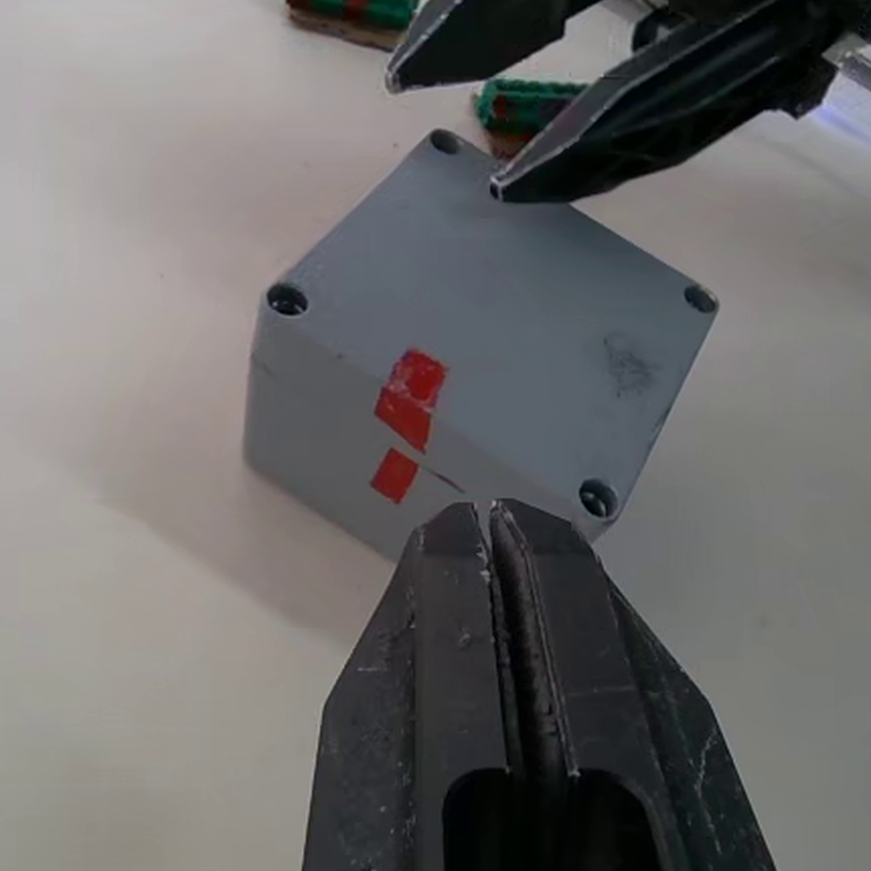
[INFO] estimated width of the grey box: 0.076 m.
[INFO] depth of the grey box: 0.162 m.
